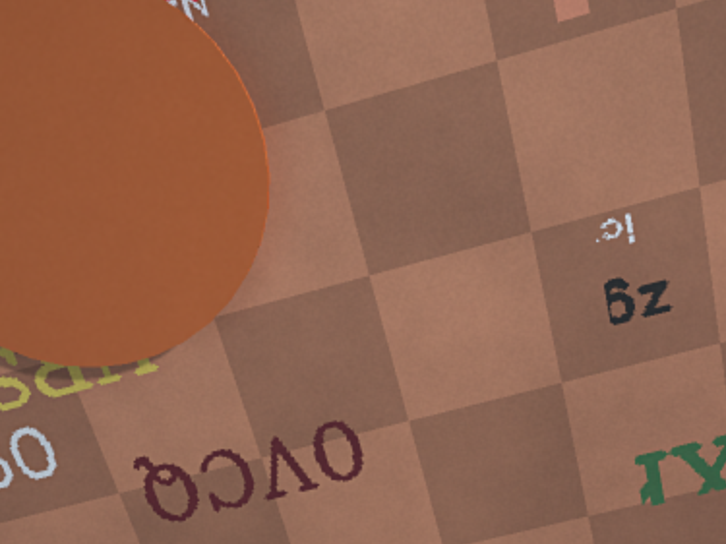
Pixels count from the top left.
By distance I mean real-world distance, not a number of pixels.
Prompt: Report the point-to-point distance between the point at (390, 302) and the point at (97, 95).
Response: 7.9 cm.

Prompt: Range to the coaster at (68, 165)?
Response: 15.4 cm.

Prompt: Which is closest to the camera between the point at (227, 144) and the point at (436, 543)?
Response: The point at (227, 144).

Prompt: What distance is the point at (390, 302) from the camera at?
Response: 16.7 cm.

